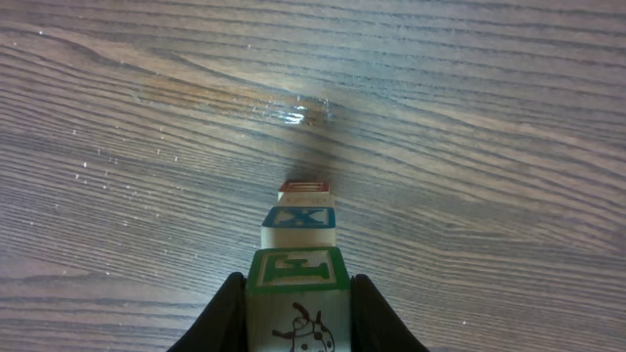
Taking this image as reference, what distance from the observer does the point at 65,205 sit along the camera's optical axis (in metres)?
0.224

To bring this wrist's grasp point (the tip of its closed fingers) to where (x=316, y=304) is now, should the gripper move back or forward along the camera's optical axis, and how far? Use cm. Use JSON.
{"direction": "back", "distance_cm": 2.0}

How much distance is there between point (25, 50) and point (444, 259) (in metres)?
0.313

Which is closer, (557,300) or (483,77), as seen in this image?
(483,77)

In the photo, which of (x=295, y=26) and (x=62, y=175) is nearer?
(x=295, y=26)

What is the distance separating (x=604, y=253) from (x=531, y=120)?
0.105 meters

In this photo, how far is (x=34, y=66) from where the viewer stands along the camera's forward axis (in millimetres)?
209

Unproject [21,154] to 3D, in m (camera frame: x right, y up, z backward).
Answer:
(-0.202, 0.014, -0.220)

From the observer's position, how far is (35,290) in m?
0.237

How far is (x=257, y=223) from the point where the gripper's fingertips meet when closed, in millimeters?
130

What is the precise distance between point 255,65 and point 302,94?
1.38 inches

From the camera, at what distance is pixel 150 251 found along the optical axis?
227 millimetres

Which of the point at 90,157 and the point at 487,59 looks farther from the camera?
the point at 90,157

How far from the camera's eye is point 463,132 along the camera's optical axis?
20.2 cm

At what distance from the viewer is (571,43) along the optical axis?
0.190 m

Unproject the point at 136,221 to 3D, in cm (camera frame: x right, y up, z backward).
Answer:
(-12.3, -3.3, -22.4)

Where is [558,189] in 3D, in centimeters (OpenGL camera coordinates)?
(16.2, -1.0, -20.5)

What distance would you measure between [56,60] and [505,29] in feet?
0.941

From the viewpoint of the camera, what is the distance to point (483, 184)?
20.7cm

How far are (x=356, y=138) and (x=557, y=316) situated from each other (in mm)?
188

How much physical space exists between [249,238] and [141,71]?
132 millimetres

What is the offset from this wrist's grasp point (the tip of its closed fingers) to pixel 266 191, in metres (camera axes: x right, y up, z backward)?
(-0.029, 0.024, -0.120)

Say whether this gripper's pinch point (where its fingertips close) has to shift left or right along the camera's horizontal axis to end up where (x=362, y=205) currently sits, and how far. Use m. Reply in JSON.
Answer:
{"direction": "right", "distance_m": 0.035}

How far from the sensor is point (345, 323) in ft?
0.208

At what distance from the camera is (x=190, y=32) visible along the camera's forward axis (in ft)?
0.657
